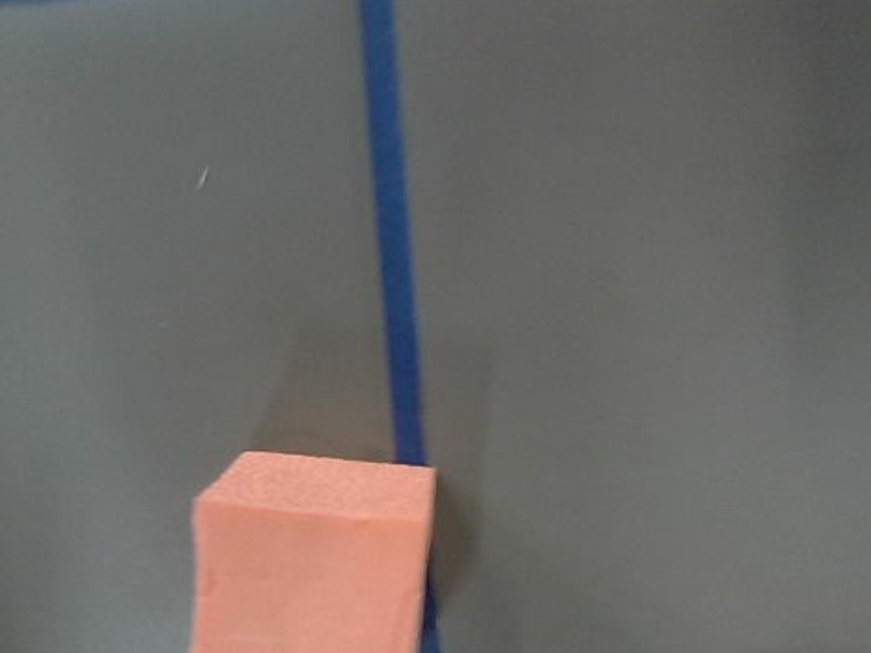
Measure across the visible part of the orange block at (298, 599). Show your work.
Actual size ≈ 5.6 cm
Edge pixels: (195, 590), (420, 611)
Size in pixels = √((420 - 195)² + (611 - 590)²) = 226 px
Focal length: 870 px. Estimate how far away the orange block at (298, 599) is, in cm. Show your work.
Distance = focal length × actual size / size in pixels = 870 × 5.6 / 226 = 21.6 cm
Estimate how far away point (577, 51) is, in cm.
24.7
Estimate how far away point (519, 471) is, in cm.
26.8
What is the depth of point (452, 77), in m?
0.249
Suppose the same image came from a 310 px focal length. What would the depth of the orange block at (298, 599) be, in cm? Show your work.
Distance = focal length × actual size / size in pixels = 310 × 5.6 / 226 = 7.7 cm
